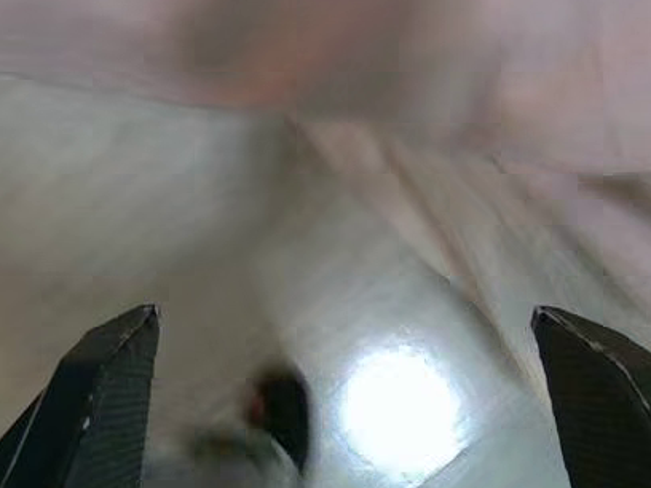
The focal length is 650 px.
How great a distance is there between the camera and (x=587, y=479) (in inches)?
3.67

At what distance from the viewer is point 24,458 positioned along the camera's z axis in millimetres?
70

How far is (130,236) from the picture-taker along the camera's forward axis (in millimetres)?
668

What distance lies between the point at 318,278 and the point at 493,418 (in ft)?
0.700

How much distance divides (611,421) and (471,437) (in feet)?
1.867

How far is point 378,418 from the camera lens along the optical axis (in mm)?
631

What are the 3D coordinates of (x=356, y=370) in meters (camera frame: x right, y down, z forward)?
(0.029, 0.121, 0.621)

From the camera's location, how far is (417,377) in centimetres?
61.0

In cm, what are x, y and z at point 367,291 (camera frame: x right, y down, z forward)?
(3.7, 4.2, 58.3)

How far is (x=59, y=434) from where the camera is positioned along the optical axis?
2.90 inches

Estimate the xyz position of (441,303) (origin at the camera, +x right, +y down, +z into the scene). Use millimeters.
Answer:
(102, 53, 582)

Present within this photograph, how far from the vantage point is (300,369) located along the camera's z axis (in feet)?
2.086

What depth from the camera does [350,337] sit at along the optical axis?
24.02 inches

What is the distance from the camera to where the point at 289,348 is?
63.3cm
